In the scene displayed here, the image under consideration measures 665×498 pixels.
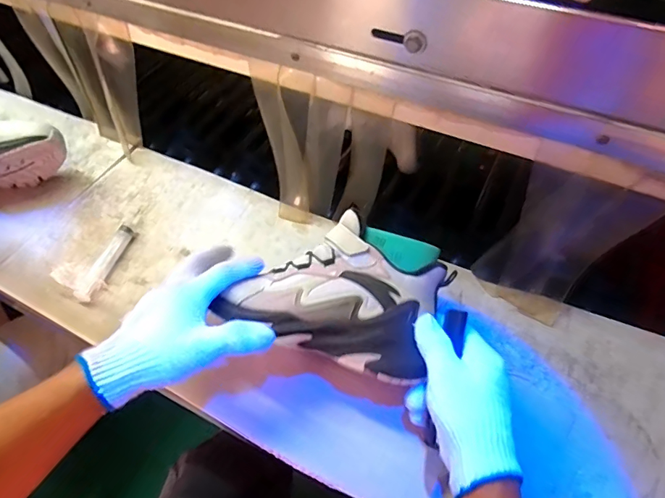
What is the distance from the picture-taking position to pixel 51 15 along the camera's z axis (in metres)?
0.658

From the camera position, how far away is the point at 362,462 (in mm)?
467

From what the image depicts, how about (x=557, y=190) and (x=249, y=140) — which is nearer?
(x=557, y=190)

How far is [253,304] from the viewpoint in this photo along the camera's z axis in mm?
459

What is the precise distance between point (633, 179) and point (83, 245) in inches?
26.01

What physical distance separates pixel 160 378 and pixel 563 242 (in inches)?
16.57

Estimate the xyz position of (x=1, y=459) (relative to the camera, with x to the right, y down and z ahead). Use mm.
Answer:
(-252, 161, 352)

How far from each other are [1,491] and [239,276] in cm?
25.4

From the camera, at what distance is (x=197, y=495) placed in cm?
56.3

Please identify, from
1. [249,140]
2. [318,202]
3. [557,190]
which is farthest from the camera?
[249,140]

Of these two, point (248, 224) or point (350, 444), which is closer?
point (350, 444)

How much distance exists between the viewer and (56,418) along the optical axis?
1.209ft

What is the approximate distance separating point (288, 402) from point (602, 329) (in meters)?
0.368

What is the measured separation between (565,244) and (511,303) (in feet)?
0.352

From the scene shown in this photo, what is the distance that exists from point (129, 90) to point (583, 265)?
2.202ft

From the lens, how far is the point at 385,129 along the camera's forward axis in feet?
1.757

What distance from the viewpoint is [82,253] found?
25.12 inches

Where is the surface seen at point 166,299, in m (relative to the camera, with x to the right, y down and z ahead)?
(-0.155, 0.047, 0.432)

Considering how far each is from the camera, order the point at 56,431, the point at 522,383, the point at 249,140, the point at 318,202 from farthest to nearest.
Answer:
the point at 249,140 > the point at 318,202 > the point at 522,383 > the point at 56,431

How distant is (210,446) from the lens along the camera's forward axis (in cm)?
64.8

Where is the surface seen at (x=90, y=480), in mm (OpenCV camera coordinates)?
(-554, 529, 1054)

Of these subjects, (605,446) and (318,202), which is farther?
(318,202)

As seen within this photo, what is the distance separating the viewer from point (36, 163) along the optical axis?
672 millimetres
